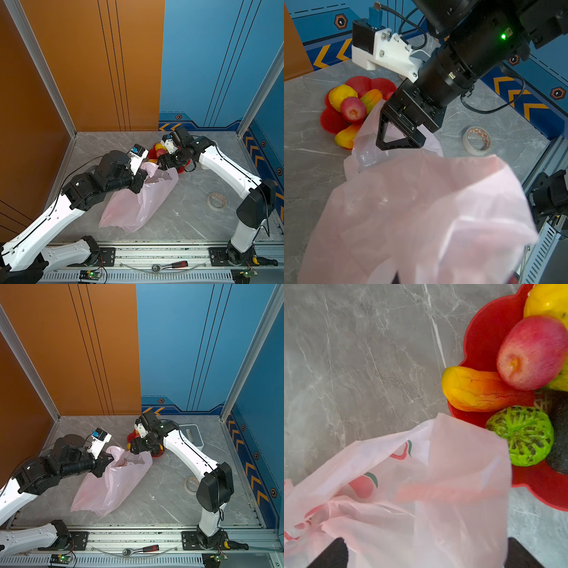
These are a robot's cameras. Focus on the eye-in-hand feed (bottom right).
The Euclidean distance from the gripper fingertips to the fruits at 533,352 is 170 mm.
